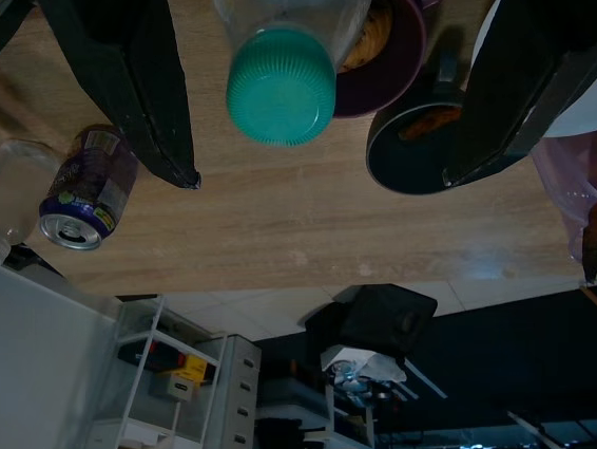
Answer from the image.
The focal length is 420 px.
depth from camera for the green-capped bottle at pixel x=281, y=81
Approx. 4.5 inches.

Guess how far the spot at pixel x=257, y=130 is from the lens.
Approx. 4.9 inches.

Quick one: the spot at pixel x=232, y=202 nearer the lens than the dark bowl at pixel x=420, y=144?
No.

the spot at pixel x=542, y=107 or the spot at pixel x=324, y=179 nearer to camera
The spot at pixel x=542, y=107.

What's the distance to the purple can at pixel x=89, y=187 from the camera position?
Approx. 14.9 inches.

